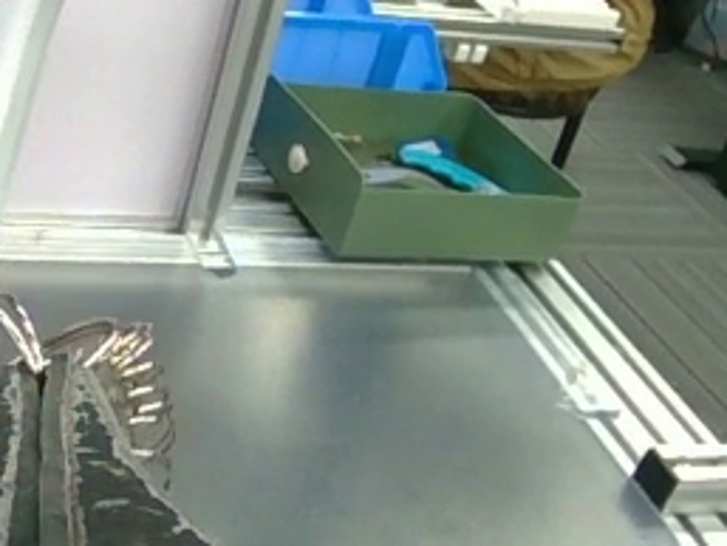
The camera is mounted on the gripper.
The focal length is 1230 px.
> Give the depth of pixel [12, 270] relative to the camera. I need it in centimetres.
About 80.6 centimetres.
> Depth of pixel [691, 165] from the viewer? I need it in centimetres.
About 346.3 centimetres.
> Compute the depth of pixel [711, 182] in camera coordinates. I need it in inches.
About 134.4 inches.
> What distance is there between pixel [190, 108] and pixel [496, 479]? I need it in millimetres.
About 318 millimetres.
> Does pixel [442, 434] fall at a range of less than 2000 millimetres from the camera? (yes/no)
Yes.
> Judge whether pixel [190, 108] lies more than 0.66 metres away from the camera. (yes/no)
Yes.
